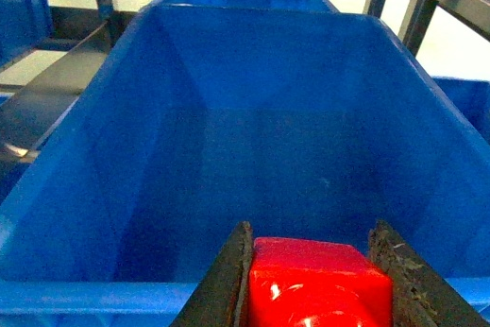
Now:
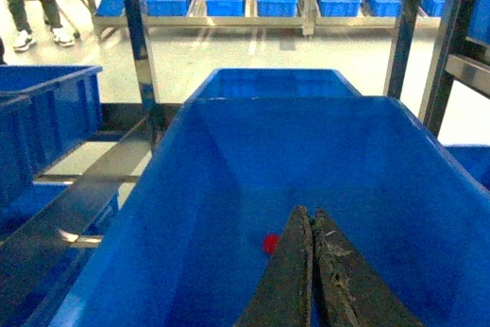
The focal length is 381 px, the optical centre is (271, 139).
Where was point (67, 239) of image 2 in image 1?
[16, 153]
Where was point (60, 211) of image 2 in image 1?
[3, 124]
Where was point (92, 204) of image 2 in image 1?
[42, 118]
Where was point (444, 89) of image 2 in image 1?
[425, 14]
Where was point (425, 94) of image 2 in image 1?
[405, 19]
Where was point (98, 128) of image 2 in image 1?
[47, 34]
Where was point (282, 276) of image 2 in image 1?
on the gripper
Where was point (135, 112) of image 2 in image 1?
[90, 20]
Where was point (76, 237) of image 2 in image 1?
[25, 152]
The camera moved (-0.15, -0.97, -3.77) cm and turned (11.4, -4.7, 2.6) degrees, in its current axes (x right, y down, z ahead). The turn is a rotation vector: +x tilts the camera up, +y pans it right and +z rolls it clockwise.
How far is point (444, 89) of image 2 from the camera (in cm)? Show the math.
Same point in image 1: (425, 14)
Lens distortion: small
Corrected for the turn = (425, 14) rotated by (-11.4, 4.7, -2.6) degrees = (450, 84)
Parallax in x = 450 - 444 = 6 px, too small to triangulate
Estimated depth ~ 94.9 cm
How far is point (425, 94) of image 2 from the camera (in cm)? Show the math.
Same point in image 1: (405, 19)
Lens distortion: small
Corrected for the turn = (405, 19) rotated by (-11.4, 4.7, -2.6) degrees = (431, 89)
Parallax in x = 431 - 425 = 6 px, too small to triangulate
Estimated depth ~ 100.1 cm
